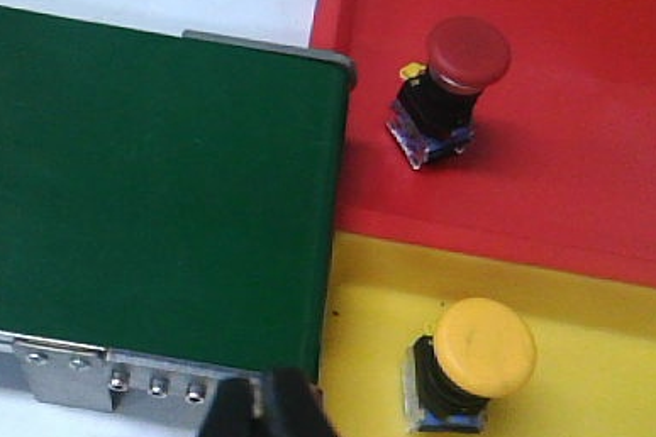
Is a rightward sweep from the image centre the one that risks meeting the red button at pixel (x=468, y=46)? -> Yes
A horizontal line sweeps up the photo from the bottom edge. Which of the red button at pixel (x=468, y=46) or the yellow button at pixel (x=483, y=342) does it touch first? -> The yellow button
